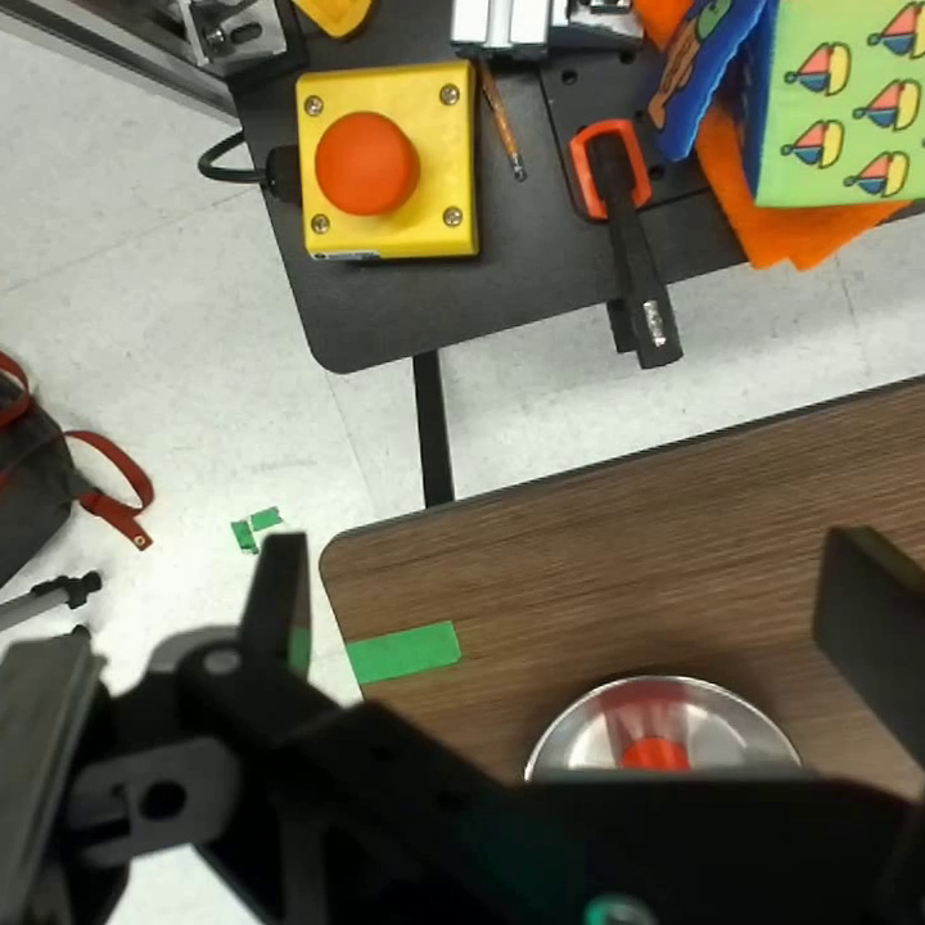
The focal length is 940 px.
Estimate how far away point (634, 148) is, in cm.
46.5
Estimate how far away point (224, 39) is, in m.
0.480
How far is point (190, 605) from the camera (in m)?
1.314
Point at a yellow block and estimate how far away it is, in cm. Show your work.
Pixel: (396, 91)
Edge pixels: (385, 68), (393, 258)
Apparent size = sqrt((393 - 385)^2 + (258 - 68)^2) = 190 px
Physical size: about 9.1 cm
Distance = focal length * physical size / apparent size = 940 * 9.1 / 190 = 45.0 cm
